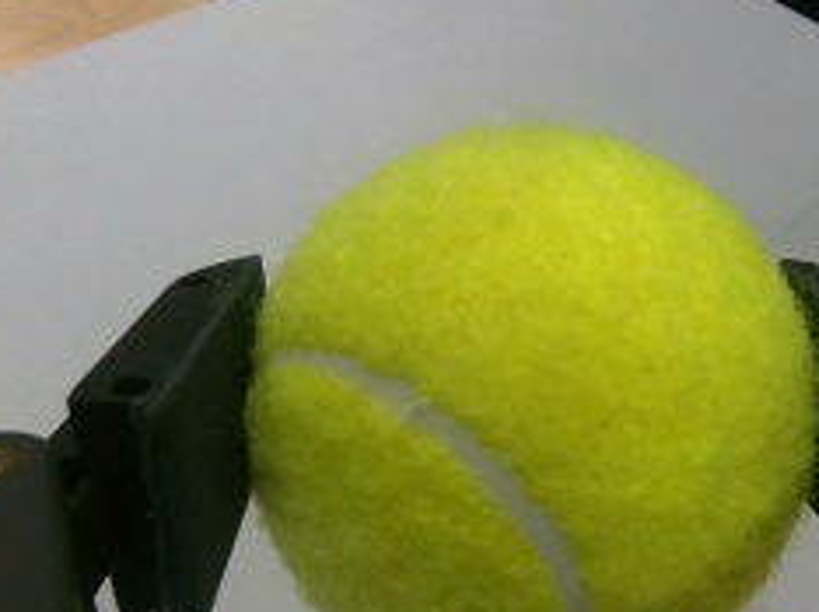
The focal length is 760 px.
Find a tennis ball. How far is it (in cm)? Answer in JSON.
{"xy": [533, 400], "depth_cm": 7.5}
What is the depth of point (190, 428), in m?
0.081
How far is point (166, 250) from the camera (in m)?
0.291
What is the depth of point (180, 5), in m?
0.431
